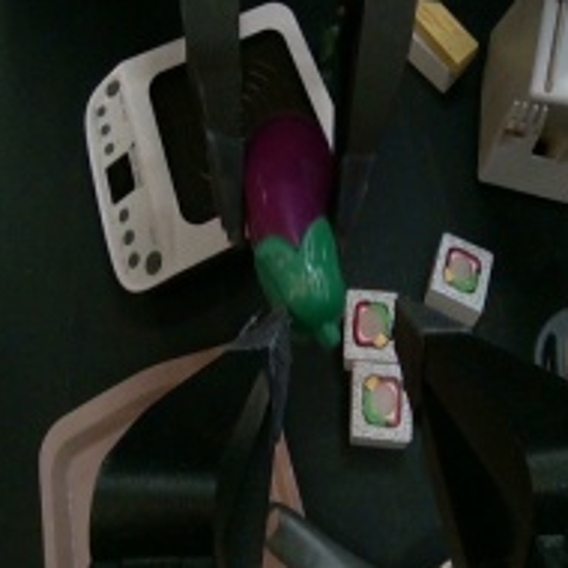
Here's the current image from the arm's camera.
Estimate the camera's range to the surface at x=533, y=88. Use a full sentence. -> The image puts the surface at x=533, y=88 at a depth of 261 mm.
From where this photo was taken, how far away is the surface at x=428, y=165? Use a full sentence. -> The surface at x=428, y=165 lies at roughly 371 mm from the camera.
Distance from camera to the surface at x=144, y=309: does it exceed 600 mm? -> No
